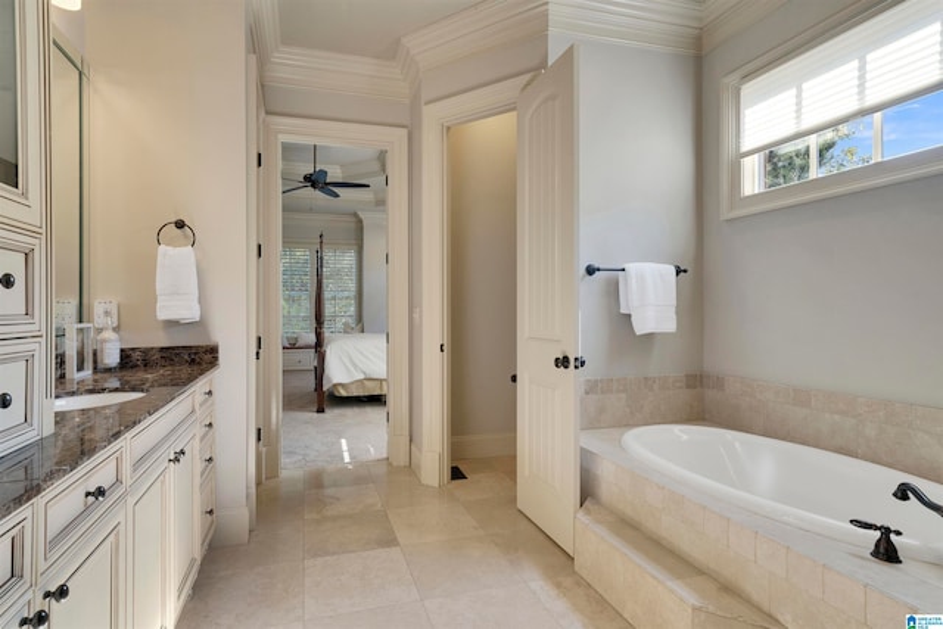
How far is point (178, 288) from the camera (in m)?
2.232
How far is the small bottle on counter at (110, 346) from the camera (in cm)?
216.6
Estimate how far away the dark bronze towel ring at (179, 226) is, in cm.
233.4
